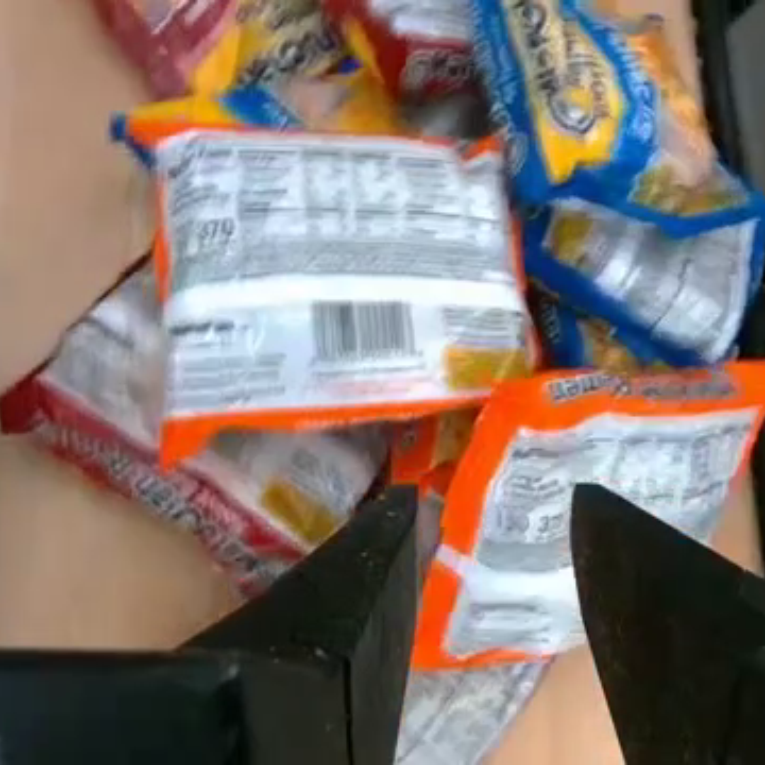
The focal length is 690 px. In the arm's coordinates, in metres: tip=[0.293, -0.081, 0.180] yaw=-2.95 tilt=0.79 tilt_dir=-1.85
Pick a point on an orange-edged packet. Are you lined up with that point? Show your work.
Orange-edged packet: at (596, 460)
Going straight down, the gripper lands at: (259, 582)
Gap right in the picture: about 0.088 m
Gap up in the picture: about 0.036 m
Picture right, in the arm's axes = (cos(yaw), sin(yaw)) = (cos(-2.95), sin(-2.95)) = (-0.982, -0.190)
Picture up, in the arm's axes = (-sin(yaw), cos(yaw)) = (0.190, -0.982)
Move = gap right * picture right + gap up * picture up = 0.088 * (-0.982, -0.190) + 0.036 * (0.190, -0.982) = (-0.080, -0.052) m
New position = tip + move = (0.293, -0.081) + (-0.080, -0.052) = (0.213, -0.133) m
Distance to move = sqrt((-0.080)^2 + (-0.052)^2) = 0.095 m
Lined up (within 0.02 m)? 0.095 >= 0.02, so no
